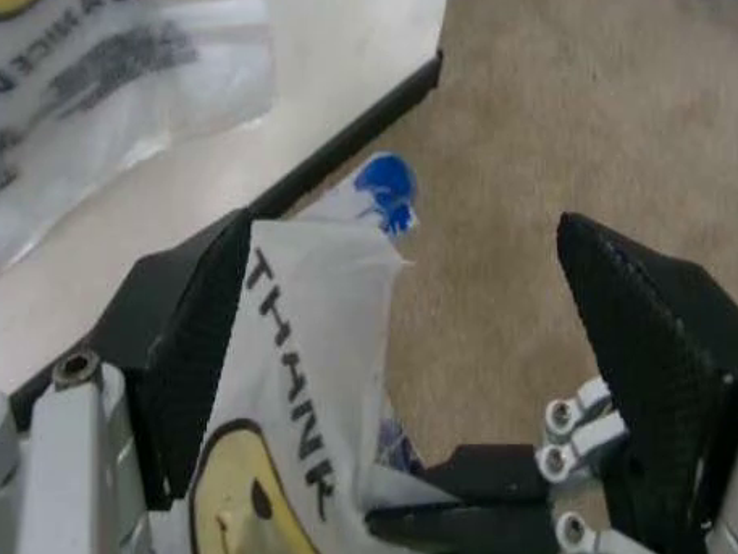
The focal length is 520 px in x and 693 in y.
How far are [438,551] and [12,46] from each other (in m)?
0.34

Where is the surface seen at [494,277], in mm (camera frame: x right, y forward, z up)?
(175, 730, 1)

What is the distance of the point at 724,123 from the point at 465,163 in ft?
1.53

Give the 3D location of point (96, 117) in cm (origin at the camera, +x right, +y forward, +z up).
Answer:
(-21.8, 41.0, 9.6)

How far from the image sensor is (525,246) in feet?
2.47

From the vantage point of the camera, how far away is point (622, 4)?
1002 mm

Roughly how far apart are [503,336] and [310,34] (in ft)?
1.23

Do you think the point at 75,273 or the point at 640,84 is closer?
the point at 75,273

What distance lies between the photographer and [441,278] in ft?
2.37

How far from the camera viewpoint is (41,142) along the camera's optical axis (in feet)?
1.27

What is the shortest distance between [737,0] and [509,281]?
2.479ft

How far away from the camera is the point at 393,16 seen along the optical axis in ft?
2.23

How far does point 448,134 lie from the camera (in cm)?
82.8

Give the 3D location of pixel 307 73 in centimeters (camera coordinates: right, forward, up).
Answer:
(-7.2, 61.2, 18.1)

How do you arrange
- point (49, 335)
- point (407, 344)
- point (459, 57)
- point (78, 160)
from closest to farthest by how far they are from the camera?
point (78, 160)
point (49, 335)
point (407, 344)
point (459, 57)

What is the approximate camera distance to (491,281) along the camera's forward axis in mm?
726

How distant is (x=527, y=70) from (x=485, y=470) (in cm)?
81.8

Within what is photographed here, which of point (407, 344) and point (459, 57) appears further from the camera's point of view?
point (459, 57)

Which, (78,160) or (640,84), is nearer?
(78,160)

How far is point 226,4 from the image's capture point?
405 millimetres

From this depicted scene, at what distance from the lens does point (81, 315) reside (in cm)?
55.2

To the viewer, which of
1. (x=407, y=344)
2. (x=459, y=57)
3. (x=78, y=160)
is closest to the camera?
(x=78, y=160)

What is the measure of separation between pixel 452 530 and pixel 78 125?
37.1cm
